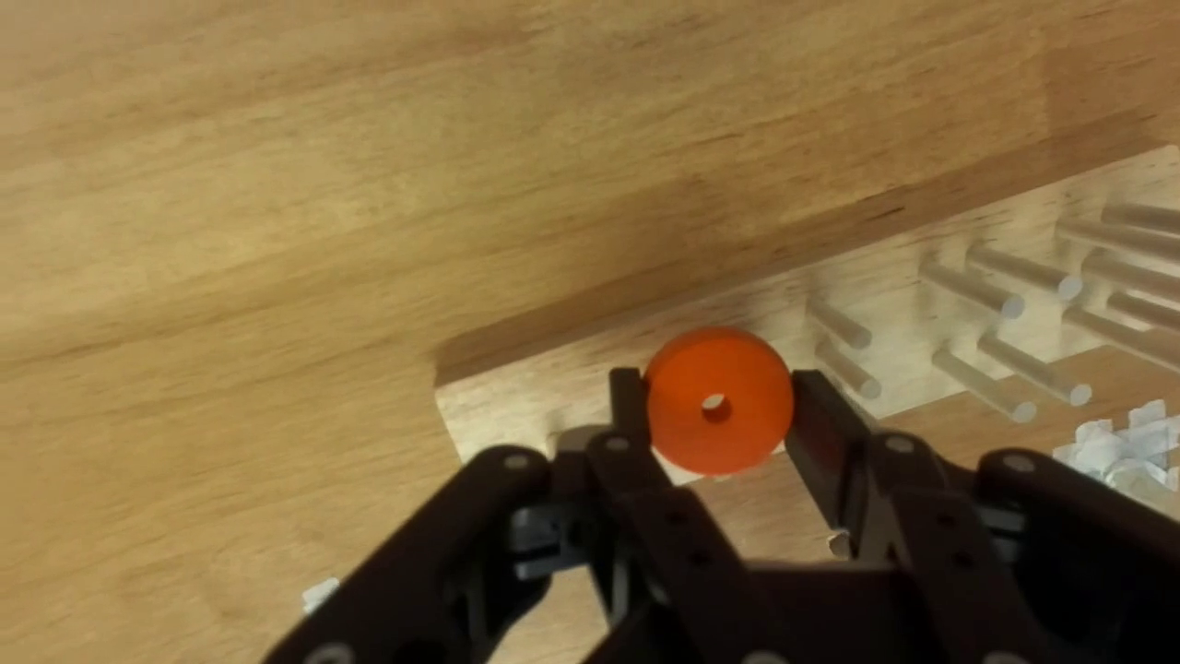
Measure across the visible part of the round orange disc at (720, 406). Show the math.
Real size: about 3.5 cm
Edge pixels: (715, 327), (725, 475)
Apparent size = sqrt((725 - 715)^2 + (475 - 327)^2) = 148 px
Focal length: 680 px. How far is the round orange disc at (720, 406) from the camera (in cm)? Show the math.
Depth = focal length * real size / apparent size = 680 * 3.5 / 148 = 16.1 cm
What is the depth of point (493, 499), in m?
0.11
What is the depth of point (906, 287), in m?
0.19
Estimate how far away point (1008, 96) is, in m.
0.18
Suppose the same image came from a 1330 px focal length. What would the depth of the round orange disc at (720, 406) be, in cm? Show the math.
Depth = focal length * real size / apparent size = 1330 * 3.5 / 148 = 31.5 cm
